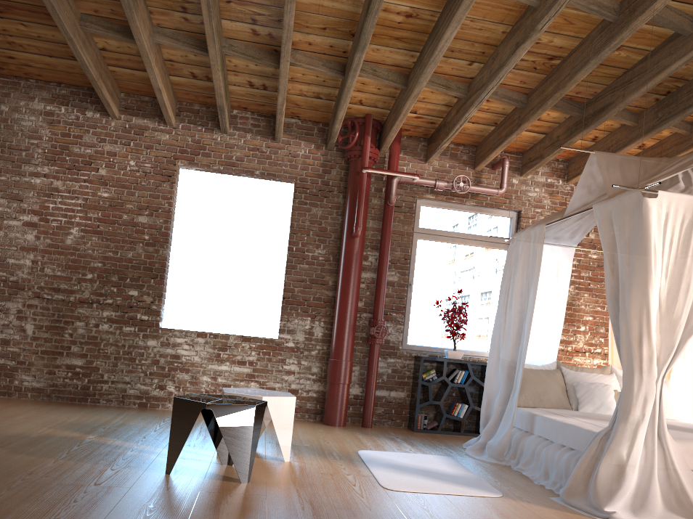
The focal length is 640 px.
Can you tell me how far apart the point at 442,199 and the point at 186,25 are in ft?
11.1

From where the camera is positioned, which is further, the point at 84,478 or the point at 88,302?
the point at 88,302

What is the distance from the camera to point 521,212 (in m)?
7.69

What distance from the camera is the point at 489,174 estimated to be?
25.2 feet

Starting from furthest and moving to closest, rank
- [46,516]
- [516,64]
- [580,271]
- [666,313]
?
[580,271] > [516,64] > [666,313] > [46,516]

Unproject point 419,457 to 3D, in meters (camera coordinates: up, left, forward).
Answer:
(-1.68, -0.63, 5.31)

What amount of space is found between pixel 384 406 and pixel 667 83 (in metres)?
4.28

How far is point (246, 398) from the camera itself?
14.1ft

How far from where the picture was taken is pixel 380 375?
285 inches

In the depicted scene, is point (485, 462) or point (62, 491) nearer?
point (62, 491)

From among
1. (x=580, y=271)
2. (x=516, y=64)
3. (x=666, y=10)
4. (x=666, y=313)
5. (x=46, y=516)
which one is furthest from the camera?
(x=580, y=271)

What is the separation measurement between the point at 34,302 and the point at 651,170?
6053 millimetres

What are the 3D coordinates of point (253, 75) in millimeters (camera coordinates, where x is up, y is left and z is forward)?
(1779, 910, 6460)

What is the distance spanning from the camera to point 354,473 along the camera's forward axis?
447cm

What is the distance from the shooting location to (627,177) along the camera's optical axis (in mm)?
4891

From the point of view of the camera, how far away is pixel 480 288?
7614 millimetres

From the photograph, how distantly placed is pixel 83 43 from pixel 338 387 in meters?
4.05

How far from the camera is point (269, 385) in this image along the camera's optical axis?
708cm

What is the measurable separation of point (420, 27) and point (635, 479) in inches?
147

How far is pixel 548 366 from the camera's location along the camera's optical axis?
6.16 m

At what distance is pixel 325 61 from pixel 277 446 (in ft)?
11.3

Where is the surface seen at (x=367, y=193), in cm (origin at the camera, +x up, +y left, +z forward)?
(72, -24, 719)

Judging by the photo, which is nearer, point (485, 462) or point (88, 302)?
point (485, 462)
